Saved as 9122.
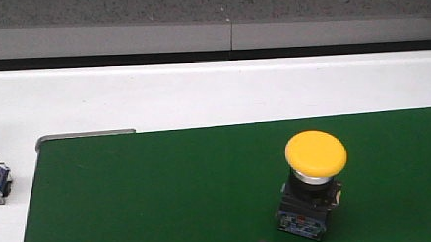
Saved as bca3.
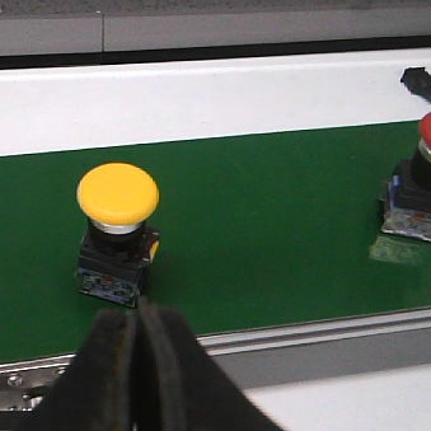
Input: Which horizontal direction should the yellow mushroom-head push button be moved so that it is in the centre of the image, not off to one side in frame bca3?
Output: Right.
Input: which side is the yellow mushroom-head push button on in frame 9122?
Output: Right.
